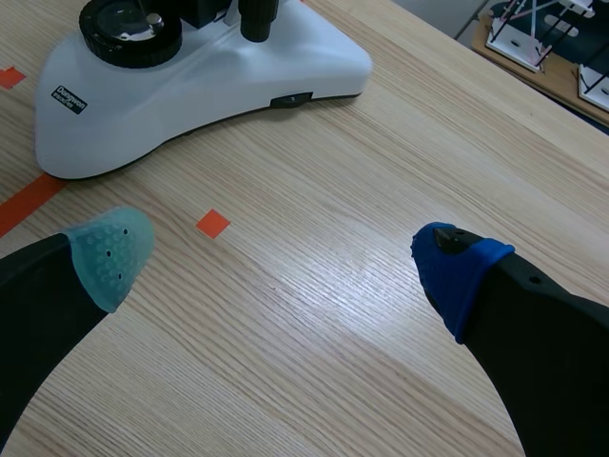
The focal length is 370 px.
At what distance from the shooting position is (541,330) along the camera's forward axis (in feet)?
0.242

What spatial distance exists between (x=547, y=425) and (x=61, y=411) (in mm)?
259

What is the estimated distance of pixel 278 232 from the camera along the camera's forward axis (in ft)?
1.007

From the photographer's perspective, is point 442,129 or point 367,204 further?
point 442,129

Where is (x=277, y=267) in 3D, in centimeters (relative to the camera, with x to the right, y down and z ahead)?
(-2.6, 3.2, 29.4)

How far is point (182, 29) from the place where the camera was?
277 millimetres

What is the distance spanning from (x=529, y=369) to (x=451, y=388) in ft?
0.781

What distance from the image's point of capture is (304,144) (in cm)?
35.1

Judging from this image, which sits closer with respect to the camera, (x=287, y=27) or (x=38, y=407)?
(x=38, y=407)

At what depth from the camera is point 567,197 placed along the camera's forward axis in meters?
0.404

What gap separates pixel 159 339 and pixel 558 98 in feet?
3.726

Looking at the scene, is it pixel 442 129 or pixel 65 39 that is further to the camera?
pixel 442 129

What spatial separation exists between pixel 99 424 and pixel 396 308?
0.220 metres

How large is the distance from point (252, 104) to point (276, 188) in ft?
0.257

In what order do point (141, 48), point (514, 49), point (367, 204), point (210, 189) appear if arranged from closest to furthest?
1. point (141, 48)
2. point (210, 189)
3. point (367, 204)
4. point (514, 49)

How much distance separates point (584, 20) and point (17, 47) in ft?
4.098

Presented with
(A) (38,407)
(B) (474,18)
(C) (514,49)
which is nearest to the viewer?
(A) (38,407)

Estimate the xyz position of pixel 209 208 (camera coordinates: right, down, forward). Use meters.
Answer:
(-0.081, -0.014, 0.301)

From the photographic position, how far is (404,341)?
29.3 cm

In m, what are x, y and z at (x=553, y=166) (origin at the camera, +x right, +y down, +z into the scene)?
(0.277, -0.069, 0.420)

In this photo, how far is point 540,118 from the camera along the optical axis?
45.0 centimetres

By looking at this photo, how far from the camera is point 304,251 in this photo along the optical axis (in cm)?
30.5

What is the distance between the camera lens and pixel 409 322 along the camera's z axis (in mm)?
301
